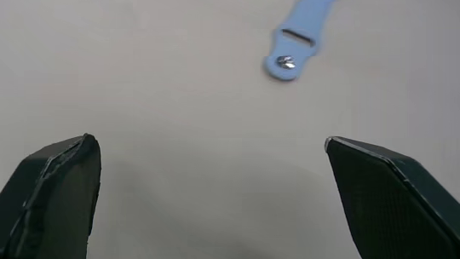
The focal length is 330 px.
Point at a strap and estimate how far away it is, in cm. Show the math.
Location: (298, 35)
Edges: (286, 20), (320, 34)
Apparent span = sqrt((320 - 286)**2 + (34 - 20)**2) = 37 px
True span ~ 2.0 cm
Depth = focal length * true span / apparent span = 330 * 2.0 / 37 = 17.8 cm
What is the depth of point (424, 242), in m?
0.060
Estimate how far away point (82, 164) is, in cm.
7.8
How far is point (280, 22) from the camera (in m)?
0.190
